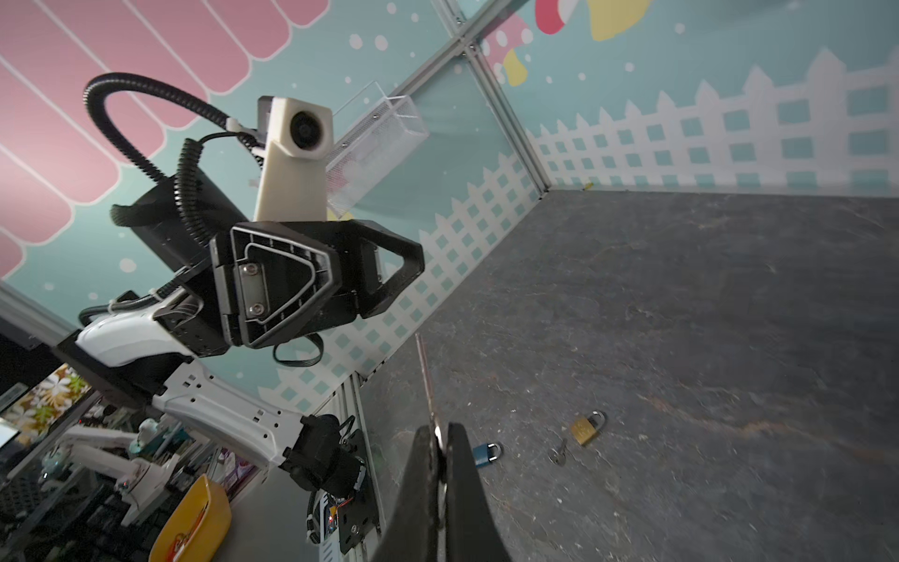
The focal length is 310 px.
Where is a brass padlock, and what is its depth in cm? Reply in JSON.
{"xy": [588, 426], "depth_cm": 37.6}
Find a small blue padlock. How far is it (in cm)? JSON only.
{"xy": [482, 451], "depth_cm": 44.1}
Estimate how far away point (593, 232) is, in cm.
62.9
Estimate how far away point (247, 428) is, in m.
0.456
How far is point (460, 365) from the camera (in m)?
0.607
